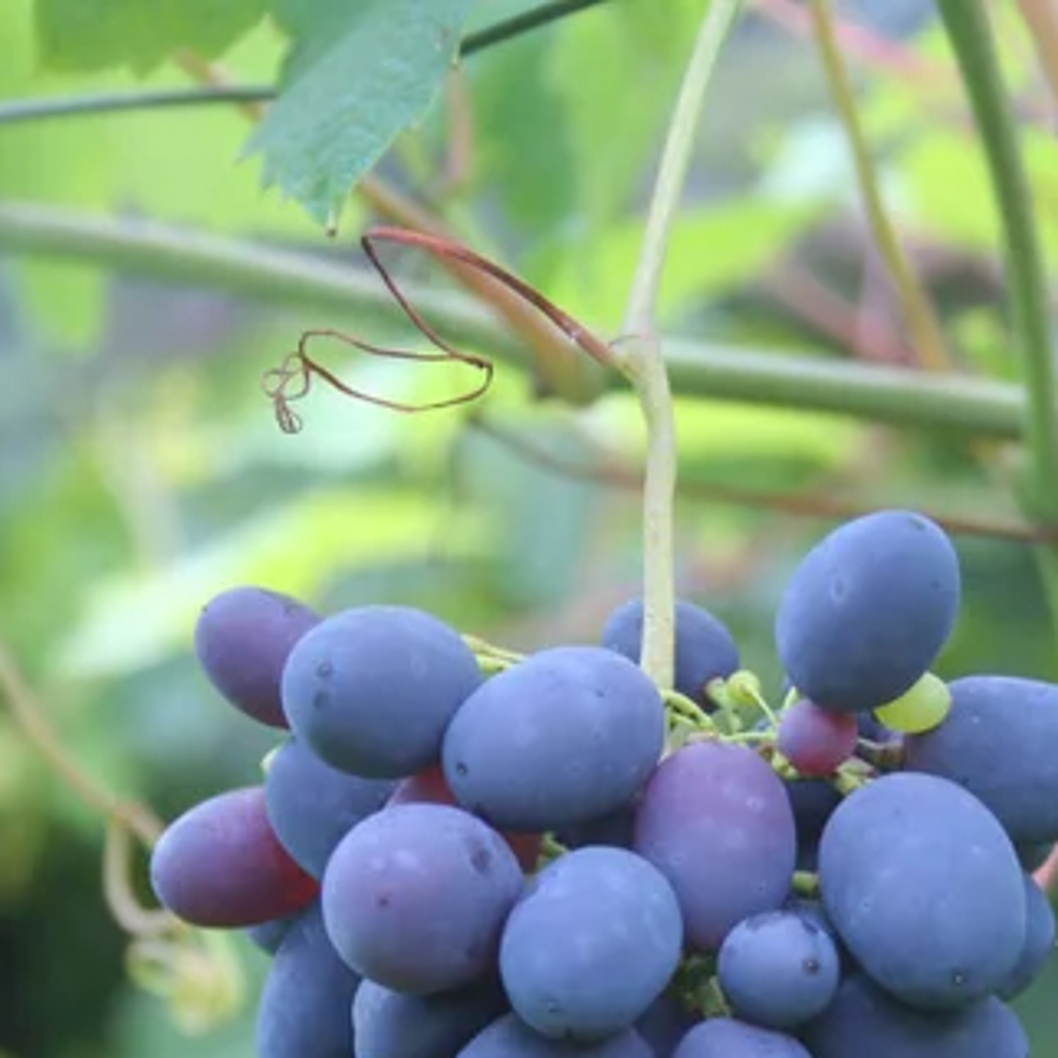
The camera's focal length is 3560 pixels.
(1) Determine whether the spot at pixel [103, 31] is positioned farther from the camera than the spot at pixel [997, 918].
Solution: Yes.
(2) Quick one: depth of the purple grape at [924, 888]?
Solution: Approximately 368 millimetres.
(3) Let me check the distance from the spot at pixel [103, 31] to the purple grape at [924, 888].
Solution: Approximately 233 millimetres.
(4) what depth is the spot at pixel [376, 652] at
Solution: Approximately 373 millimetres.
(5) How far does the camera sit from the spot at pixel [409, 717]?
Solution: Approximately 374 millimetres.
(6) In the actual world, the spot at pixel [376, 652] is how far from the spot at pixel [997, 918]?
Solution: Approximately 70 millimetres.
